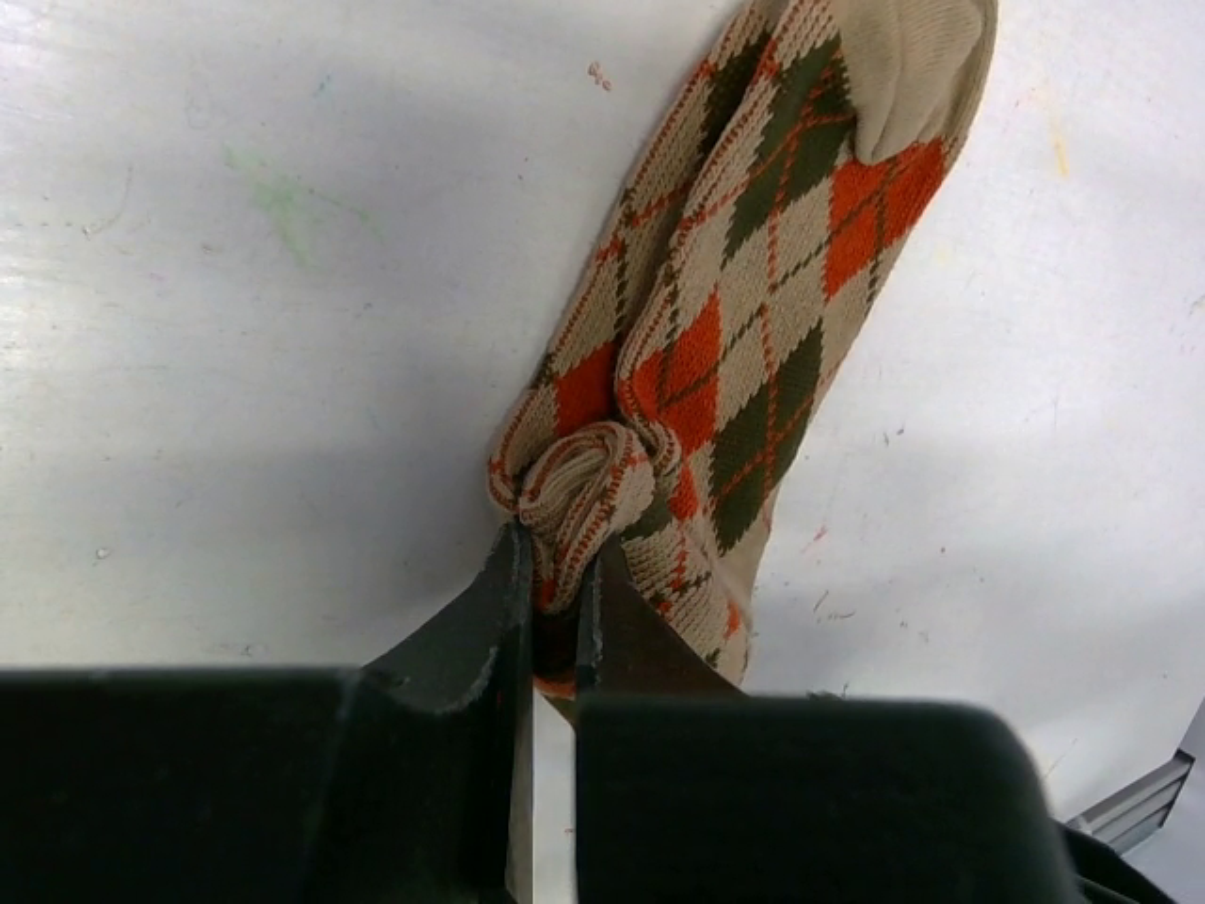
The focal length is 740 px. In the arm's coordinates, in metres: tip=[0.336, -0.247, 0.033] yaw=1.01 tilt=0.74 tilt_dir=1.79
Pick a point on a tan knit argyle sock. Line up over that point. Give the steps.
Tan knit argyle sock: at (772, 202)
Going straight down, the gripper lands at: (520, 503)
Gap right in the image ~ 0.059 m
Gap up in the image ~ 0.063 m
Image right, in the arm's axes = (cos(yaw), sin(yaw)) = (cos(1.01), sin(1.01)) = (0.532, 0.847)
Image up, in the arm's axes = (-sin(yaw), cos(yaw)) = (-0.847, 0.532)
Move = gap right * image right + gap up * image up = 0.059 * (0.532, 0.847) + 0.063 * (-0.847, 0.532) = (-0.022, 0.083) m
Target = tip + move = (0.336, -0.247) + (-0.022, 0.083) = (0.314, -0.164) m
Distance to move = sqrt((-0.022)**2 + 0.083**2) = 0.086 m
Lined up before moving (within 0.02 m)? 0.086 >= 0.02, so no
